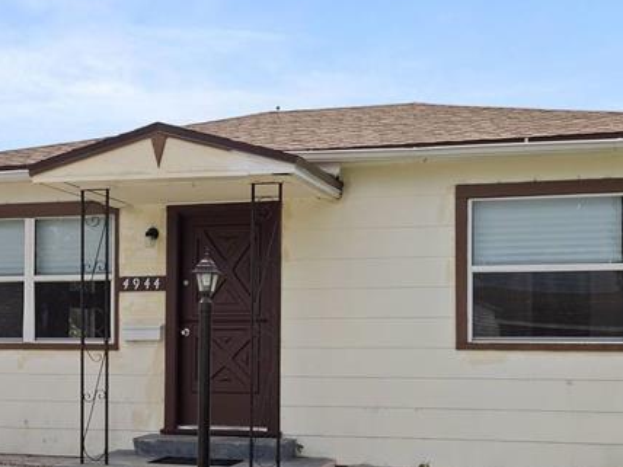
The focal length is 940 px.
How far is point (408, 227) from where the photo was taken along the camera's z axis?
8.30 metres

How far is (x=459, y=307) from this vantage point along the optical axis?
8.14m

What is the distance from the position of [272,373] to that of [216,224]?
150cm

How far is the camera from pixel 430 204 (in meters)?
8.28

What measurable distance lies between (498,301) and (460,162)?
123 centimetres

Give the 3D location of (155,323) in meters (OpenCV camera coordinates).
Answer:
(-1.47, 0.85, 8.70)

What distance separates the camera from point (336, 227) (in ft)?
27.6

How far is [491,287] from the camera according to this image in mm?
8158

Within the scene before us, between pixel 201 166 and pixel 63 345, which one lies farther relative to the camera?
pixel 63 345

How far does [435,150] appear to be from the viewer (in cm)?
804

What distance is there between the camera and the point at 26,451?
8810 mm

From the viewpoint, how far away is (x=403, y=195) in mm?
8332

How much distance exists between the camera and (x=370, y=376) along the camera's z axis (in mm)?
8230

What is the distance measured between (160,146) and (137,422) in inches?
108

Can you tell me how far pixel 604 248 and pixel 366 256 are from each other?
1.95 metres

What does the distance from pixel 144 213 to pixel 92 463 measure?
2393 millimetres

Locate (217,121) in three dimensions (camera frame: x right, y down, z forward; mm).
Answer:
(-1124, -1315, 11293)

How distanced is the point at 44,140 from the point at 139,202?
9.58 feet

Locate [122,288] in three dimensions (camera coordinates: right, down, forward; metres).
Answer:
(-1.79, 0.52, 8.80)
